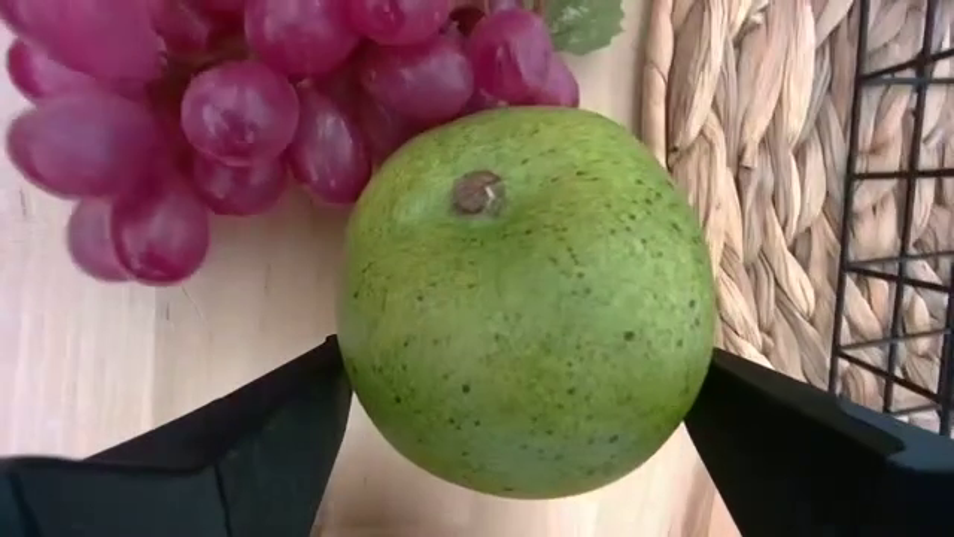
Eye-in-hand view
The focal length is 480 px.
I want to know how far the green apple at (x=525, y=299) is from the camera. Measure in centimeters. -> About 7.1 cm
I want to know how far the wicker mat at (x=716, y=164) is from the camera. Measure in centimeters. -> About 13.9 cm
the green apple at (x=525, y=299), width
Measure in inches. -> About 2.4 in
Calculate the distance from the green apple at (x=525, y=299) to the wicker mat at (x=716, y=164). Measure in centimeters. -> About 9.9 cm
